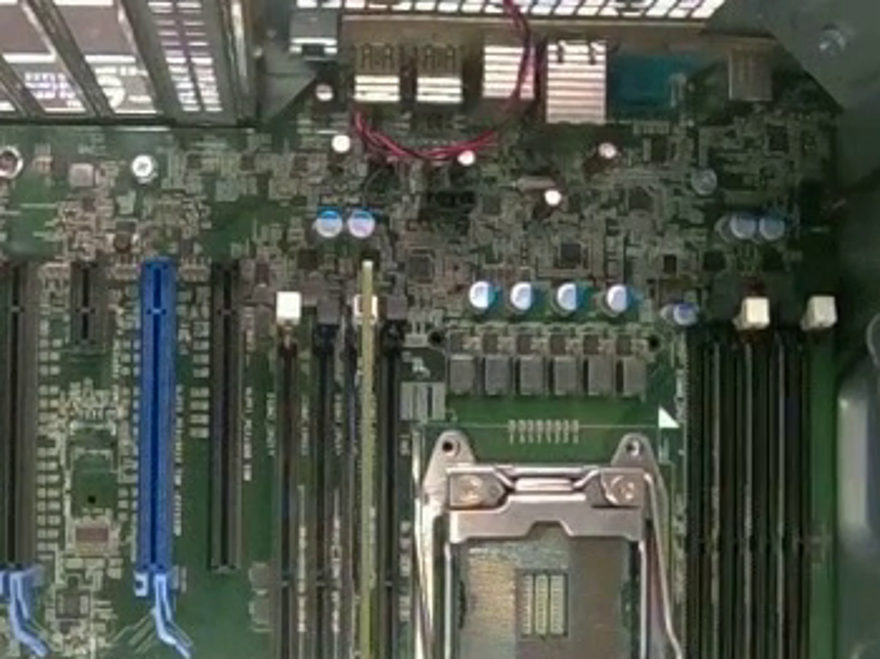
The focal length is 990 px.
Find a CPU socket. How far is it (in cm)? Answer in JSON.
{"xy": [549, 647], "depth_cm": 29.7}
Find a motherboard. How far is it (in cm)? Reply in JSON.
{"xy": [225, 448], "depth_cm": 29.6}
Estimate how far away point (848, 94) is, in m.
0.251
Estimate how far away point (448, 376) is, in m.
0.299
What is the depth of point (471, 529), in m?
0.293
